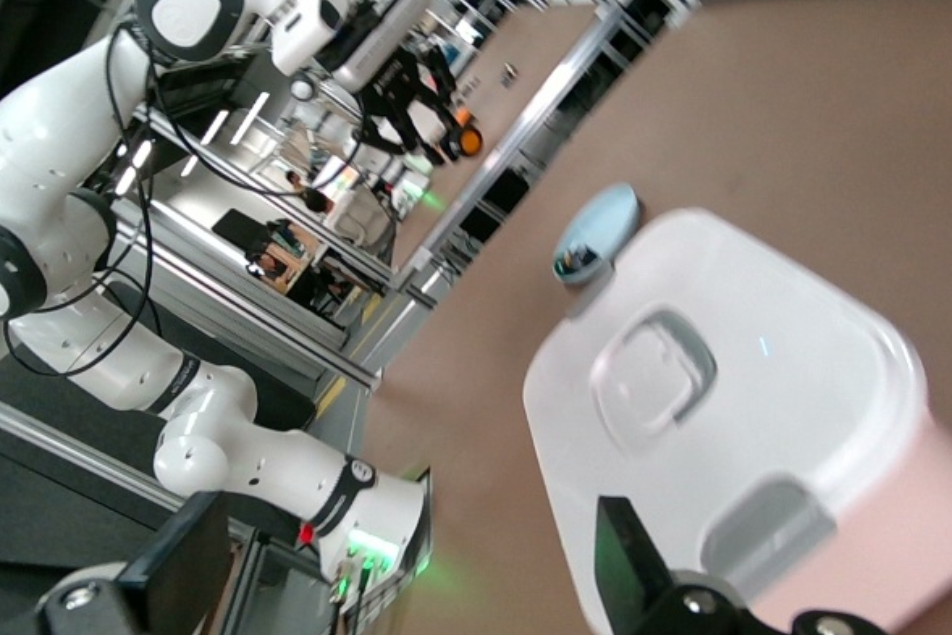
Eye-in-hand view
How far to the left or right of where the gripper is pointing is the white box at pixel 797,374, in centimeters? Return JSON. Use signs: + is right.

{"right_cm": 19.6}

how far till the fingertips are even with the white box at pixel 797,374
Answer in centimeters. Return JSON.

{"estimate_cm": 17.2}

